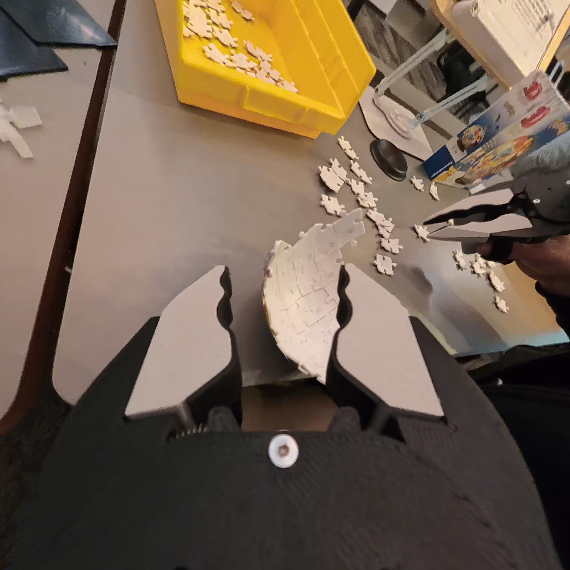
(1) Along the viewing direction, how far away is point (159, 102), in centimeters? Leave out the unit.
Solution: 24.1
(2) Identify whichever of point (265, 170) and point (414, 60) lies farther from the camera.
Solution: point (414, 60)
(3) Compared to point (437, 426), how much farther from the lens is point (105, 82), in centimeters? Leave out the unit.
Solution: 18.4
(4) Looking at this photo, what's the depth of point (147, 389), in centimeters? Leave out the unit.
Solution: 6.5
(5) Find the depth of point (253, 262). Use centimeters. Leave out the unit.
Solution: 22.7
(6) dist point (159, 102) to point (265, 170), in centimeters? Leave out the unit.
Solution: 12.1
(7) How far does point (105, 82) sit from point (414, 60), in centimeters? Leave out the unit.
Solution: 47.7
